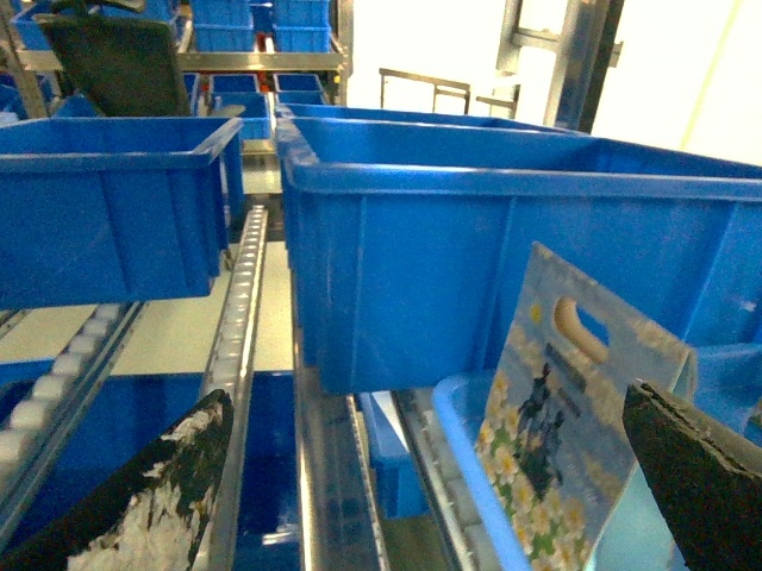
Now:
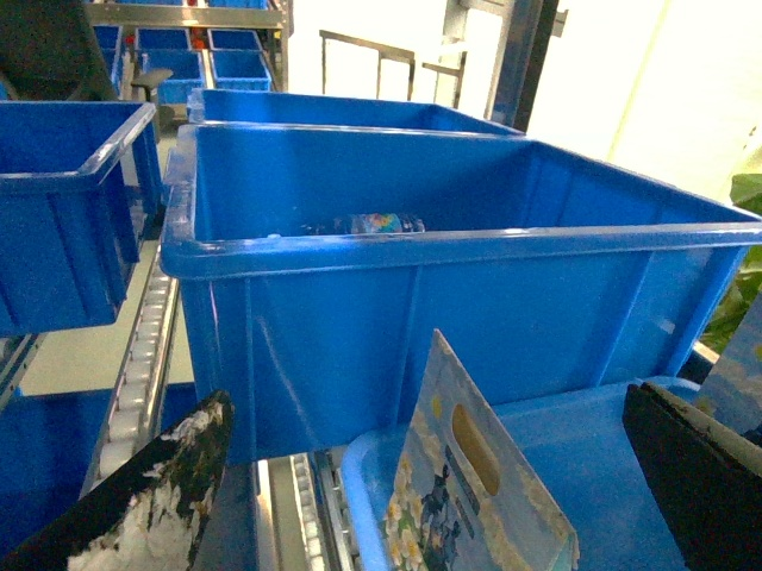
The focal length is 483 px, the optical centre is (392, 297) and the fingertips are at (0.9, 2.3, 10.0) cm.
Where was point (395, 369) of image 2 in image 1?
[485, 310]
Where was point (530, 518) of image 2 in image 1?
[645, 360]
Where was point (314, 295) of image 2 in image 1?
[419, 218]
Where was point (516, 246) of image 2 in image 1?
[601, 185]
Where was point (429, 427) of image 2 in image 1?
[527, 336]
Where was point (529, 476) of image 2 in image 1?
[642, 322]
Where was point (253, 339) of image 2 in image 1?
[363, 257]
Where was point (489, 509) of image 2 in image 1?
[597, 379]
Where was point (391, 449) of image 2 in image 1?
[477, 391]
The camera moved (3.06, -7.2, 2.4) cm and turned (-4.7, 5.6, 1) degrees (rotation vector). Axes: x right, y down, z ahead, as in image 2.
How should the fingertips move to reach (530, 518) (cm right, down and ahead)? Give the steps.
Match in image 1: (645, 360)
Lens distortion: small
Corrected for the turn = (645, 360) rotated by (4.7, -5.6, -1) degrees = (587, 314)
Shift in y = 314 - 518 = -204 px
Pixels from centre = 314 - 297 = 17 px
Depth = (focal length * move down - pixels from centre * move ahead) / shift = (483 * (-7.2) - 17 * 2.4) / (-204) = (-3477.6 - 40.8) / (-204) = -3518.4 / (-204) = 17.2 cm
Right of the camera = (x - centre x) * depth / focal length = (530 - 392) * 17.2 / 483 = 4.9 cm
Down from the camera = (y - centre y) * depth / focal length = (518 - 297) * 17.2 / 483 = 7.9 cm
From the fingertips = (right, down, depth) - fingertips = (4.9, 7.9, 17.2) - (0.9, 2.3, 10.0) = (4.0, 5.6, 7.2) cm
Between the fingers? no
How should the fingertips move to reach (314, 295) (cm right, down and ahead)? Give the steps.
Match in image 1: (419, 218)
Lens distortion: small
Corrected for the turn = (419, 218) rotated by (4.7, -5.6, -1) degrees = (370, 177)
Shift in y = 177 - 295 = -118 px
Pixels from centre = 177 - 297 = -120 px
Depth = (focal length * move down - pixels from centre * move ahead) / shift = (483 * (-7.2) - (-120) * 2.4) / (-118) = (-3477.6 - (-288)) / (-118) = -3189.6 / (-118) = 27.0 cm
Right of the camera = (x - centre x) * depth / focal length = (314 - 392) * 27.0 / 483 = -4.4 cm
Down from the camera = (y - centre y) * depth / focal length = (295 - 297) * 27.0 / 483 = -0.1 cm
From the fingertips = (right, down, depth) - fingertips = (-4.4, -0.1, 27.0) - (0.9, 2.3, 10.0) = (-5.3, -2.4, 17.0) cm
Between the fingers? no
